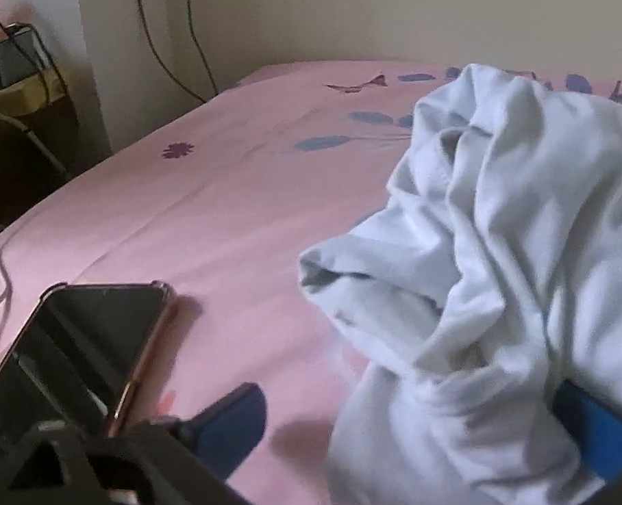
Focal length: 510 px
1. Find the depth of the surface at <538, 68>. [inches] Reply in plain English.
The range from the camera to the surface at <538, 68> is 18.1 inches.
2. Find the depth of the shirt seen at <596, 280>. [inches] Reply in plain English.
The range from the camera to the shirt seen at <596, 280> is 5.6 inches.
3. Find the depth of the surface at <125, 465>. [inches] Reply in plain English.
The range from the camera to the surface at <125, 465> is 3.3 inches.
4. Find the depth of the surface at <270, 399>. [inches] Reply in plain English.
The range from the camera to the surface at <270, 399> is 6.8 inches.
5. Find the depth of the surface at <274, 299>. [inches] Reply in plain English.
The range from the camera to the surface at <274, 299> is 8.6 inches.
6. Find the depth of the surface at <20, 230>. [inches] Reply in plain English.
The range from the camera to the surface at <20, 230> is 12.5 inches.
